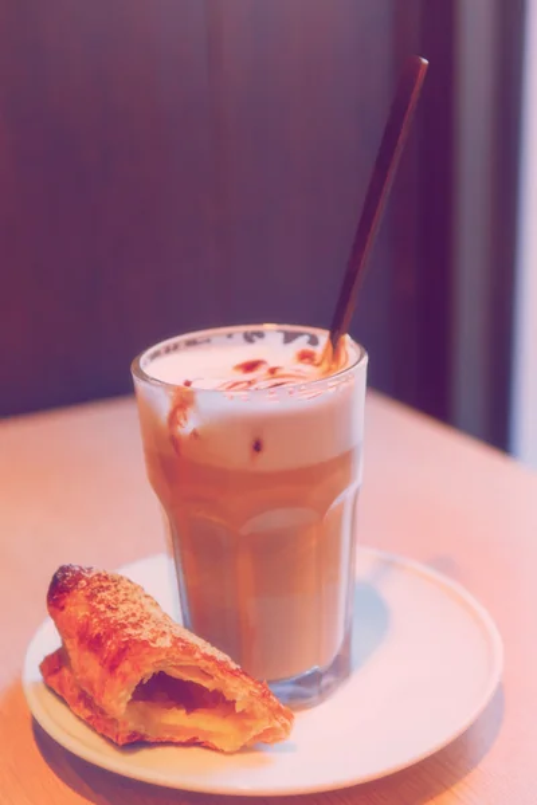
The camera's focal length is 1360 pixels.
narrower than 13 cm, the tall glass at x=261, y=510? Write 1 for yes and 0 for no.
=> 1
What is the real-world size of the white saucer at x=357, y=721 at its longest?
=> 15.8 cm
Okay, and how long is the milk foam at x=258, y=411?
=> 8.1 cm
Along whichever side is longest, how long is the tall glass at x=261, y=510?
=> 14.2 cm
Where along the depth axis is the white saucer at x=357, y=721, counting from the camera?
=> 47.8 cm
